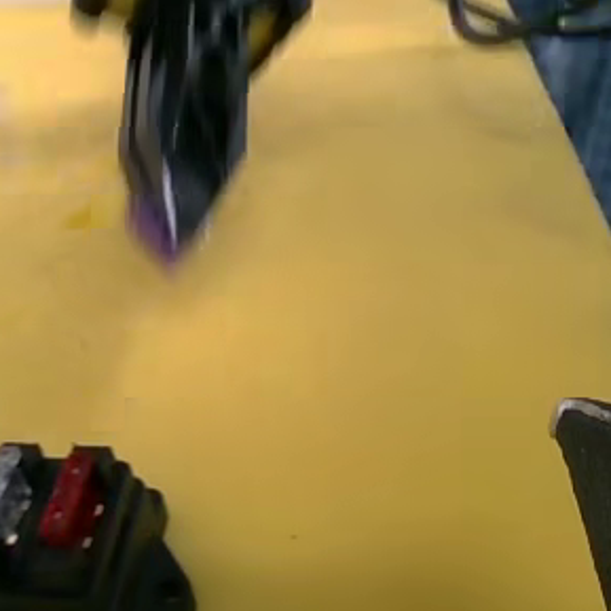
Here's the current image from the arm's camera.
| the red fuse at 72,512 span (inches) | 0.7 |
